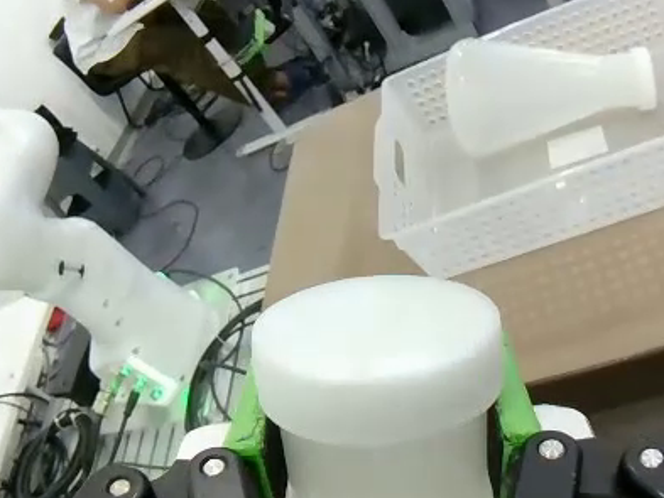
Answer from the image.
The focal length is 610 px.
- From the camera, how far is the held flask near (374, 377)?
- Around 10.8 centimetres.
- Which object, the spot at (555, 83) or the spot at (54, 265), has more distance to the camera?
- The spot at (54, 265).
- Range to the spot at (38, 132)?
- Around 66.3 centimetres.
